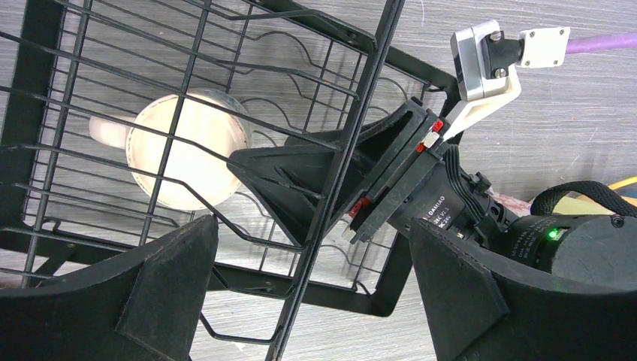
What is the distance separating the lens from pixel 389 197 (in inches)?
7.62

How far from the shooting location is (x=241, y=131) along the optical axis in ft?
0.698

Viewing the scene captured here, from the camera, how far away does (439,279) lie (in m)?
0.112

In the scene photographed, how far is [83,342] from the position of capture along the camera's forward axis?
6.5 centimetres

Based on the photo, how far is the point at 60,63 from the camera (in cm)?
29.1

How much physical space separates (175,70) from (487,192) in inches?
11.65

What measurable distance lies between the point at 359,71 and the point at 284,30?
0.303ft

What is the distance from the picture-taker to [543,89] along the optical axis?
459 mm

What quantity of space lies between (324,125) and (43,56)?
0.864 feet

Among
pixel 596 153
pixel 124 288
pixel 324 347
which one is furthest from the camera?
pixel 596 153

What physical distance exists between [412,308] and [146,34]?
1.596 ft

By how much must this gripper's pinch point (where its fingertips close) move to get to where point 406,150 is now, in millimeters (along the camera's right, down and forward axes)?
(45, -33, 8)

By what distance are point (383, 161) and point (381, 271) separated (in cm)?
32.8

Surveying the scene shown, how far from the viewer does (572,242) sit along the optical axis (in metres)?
0.128

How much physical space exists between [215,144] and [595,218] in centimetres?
19.5

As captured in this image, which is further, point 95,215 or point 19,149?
point 95,215

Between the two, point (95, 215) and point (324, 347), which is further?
point (324, 347)

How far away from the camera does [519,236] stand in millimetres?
163

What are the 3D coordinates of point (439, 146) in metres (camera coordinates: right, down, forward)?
(0.067, -0.020, 0.179)

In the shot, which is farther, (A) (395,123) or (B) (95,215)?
(B) (95,215)

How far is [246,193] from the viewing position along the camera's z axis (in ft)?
1.189

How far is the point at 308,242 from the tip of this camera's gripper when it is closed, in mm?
15

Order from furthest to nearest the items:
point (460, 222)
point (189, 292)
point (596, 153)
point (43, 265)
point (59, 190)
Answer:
point (596, 153) → point (59, 190) → point (43, 265) → point (460, 222) → point (189, 292)

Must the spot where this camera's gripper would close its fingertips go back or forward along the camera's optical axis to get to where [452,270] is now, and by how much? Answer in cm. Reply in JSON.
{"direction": "back", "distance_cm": 4.8}

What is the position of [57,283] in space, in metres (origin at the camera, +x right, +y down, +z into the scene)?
(-0.057, 0.022, 0.070)

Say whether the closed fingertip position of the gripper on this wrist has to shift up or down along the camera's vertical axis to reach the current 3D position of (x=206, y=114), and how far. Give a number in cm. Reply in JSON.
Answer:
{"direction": "up", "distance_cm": 5.9}

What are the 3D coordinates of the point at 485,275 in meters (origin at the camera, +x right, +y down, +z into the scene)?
(0.042, 0.024, 0.082)
